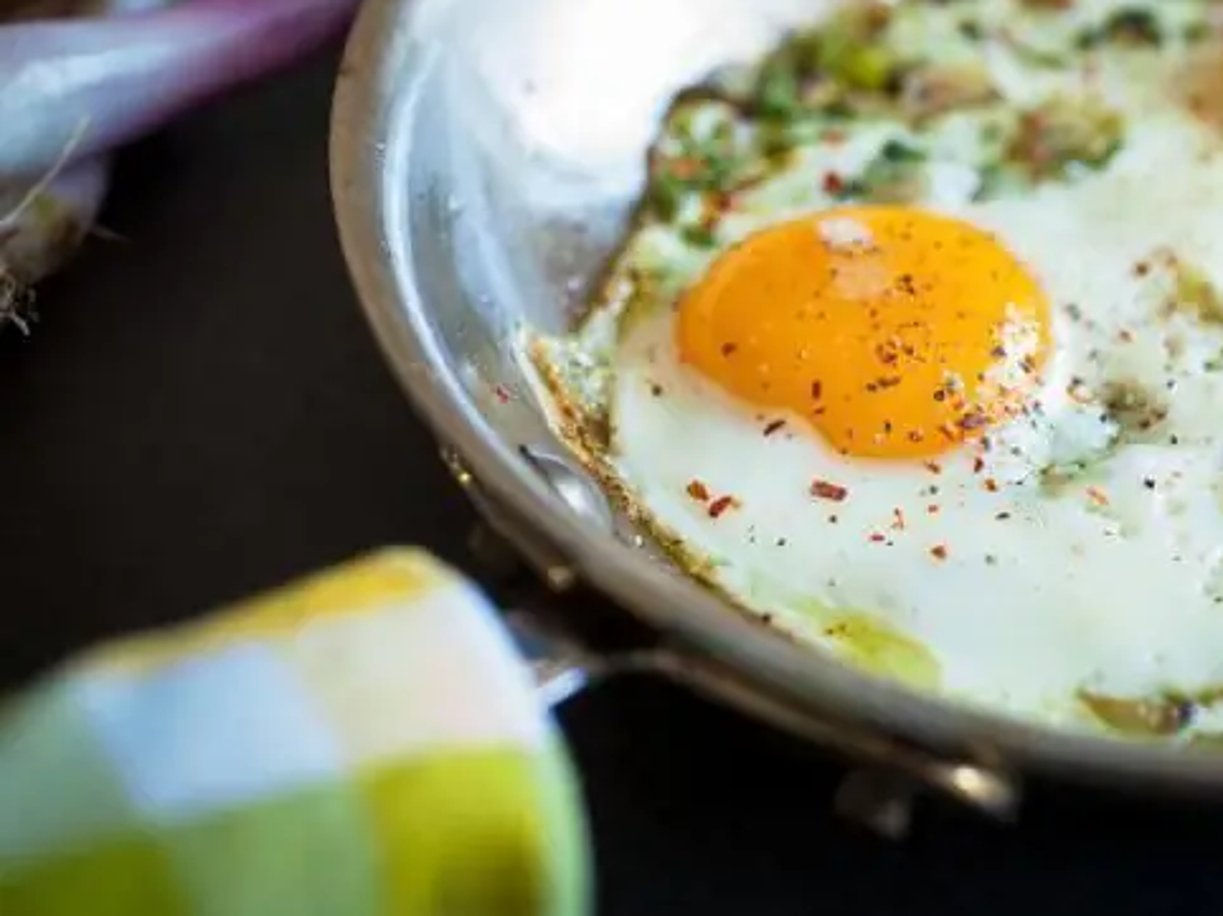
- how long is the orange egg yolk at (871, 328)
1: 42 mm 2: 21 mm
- 1
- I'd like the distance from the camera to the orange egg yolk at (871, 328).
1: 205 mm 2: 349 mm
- 2
